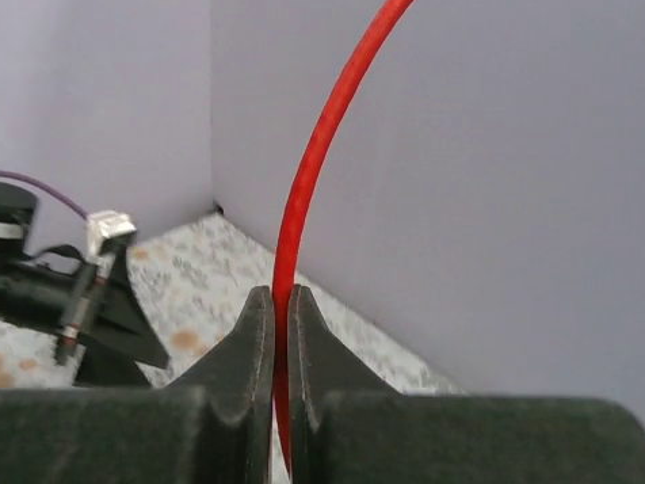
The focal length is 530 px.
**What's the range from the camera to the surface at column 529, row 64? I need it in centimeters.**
56.1

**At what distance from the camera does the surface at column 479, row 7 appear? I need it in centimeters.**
57.6

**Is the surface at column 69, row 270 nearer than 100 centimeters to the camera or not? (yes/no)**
Yes.

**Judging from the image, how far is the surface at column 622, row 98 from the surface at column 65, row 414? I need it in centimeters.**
58.5

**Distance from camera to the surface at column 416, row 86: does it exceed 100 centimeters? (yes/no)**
No.

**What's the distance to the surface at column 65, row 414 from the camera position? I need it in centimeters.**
3.3

